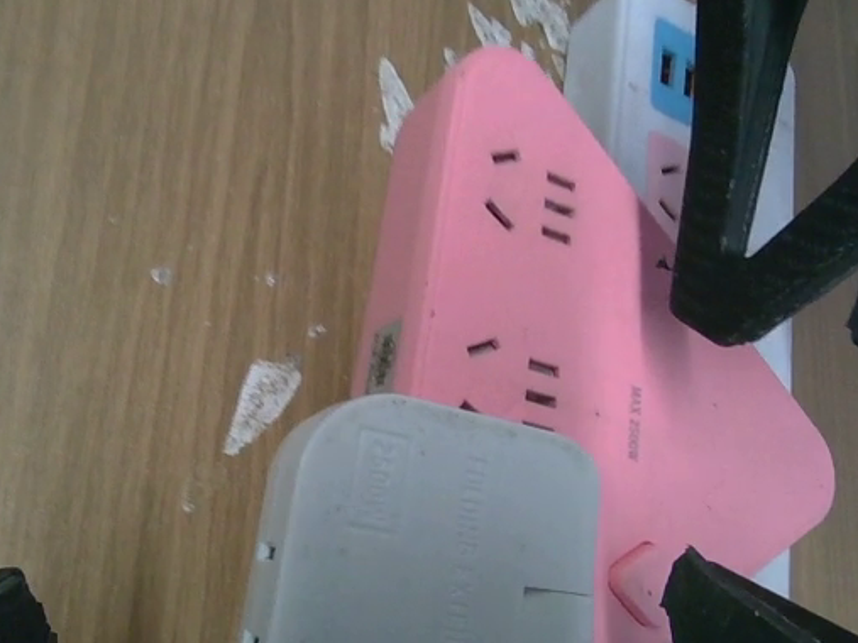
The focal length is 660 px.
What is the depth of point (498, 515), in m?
0.102
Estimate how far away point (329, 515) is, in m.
0.092
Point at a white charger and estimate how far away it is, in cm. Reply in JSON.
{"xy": [415, 625], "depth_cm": 9.4}
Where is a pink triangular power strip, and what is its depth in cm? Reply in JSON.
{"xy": [517, 308], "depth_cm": 13.0}
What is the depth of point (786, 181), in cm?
22.0
